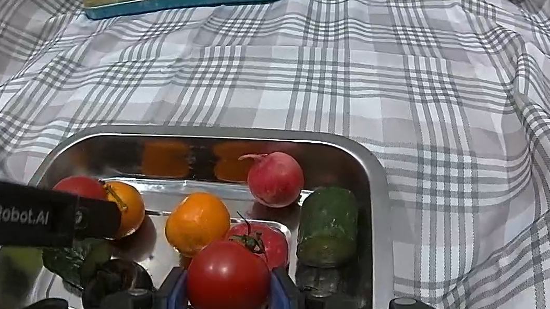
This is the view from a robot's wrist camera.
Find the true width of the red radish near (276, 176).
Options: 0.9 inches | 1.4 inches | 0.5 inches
1.4 inches
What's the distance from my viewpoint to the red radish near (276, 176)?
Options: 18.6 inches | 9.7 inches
9.7 inches
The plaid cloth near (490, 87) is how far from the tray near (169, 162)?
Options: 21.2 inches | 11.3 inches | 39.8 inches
11.3 inches
